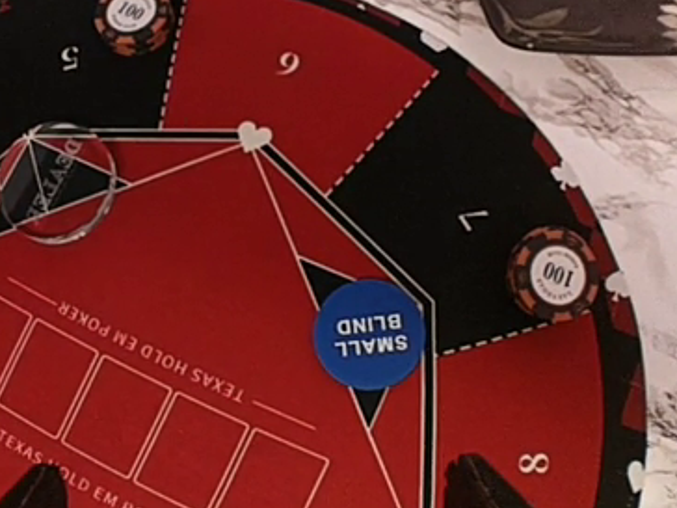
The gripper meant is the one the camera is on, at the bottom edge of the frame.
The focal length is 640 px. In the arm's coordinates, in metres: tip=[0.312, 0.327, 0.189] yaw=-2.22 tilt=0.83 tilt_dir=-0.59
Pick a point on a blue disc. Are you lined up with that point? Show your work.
Blue disc: at (371, 334)
Where the gripper would land if lowered vertically: (284, 446)
Offset right in the image ~ 0.038 m
Offset up in the image ~ 0.048 m
Image right, in the arm's axes = (cos(yaw), sin(yaw)) = (cos(-2.22), sin(-2.22)) = (-0.605, -0.797)
Image up, in the arm's axes = (-sin(yaw), cos(yaw)) = (0.797, -0.605)
Move = offset right * image right + offset up * image up = 0.038 * (-0.605, -0.797) + 0.048 * (0.797, -0.605) = (0.015, -0.059) m
New position = tip + move = (0.312, 0.327) + (0.015, -0.059) = (0.327, 0.268) m
Length of the move = sqrt(0.015**2 + (-0.059)**2) = 0.061 m
Lined up (within 0.02 m)? 0.061 >= 0.02, so no
